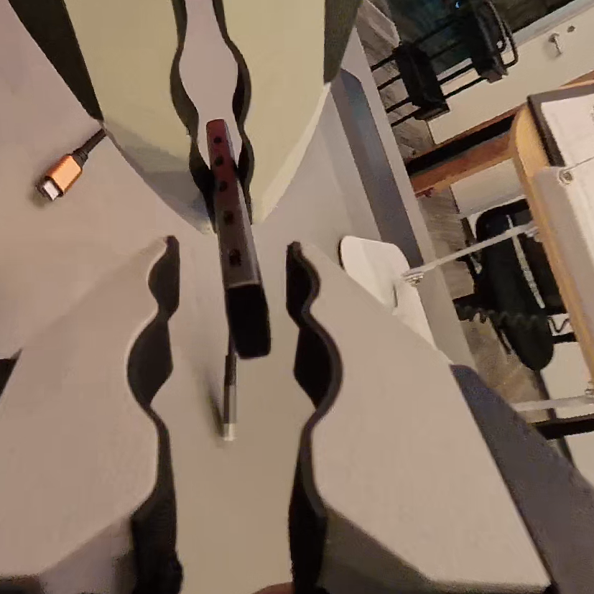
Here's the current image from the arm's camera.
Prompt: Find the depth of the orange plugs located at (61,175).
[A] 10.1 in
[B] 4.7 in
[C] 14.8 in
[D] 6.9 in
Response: [A]

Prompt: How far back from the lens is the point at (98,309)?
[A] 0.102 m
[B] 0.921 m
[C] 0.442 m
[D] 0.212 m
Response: [A]

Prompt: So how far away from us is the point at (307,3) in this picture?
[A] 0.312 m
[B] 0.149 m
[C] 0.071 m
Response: [B]

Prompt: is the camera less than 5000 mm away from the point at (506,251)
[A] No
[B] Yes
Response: [B]

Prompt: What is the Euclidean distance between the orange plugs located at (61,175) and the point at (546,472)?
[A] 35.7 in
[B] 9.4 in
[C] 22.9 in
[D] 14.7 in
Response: [B]

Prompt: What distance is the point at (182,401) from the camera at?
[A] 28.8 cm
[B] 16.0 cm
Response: [A]

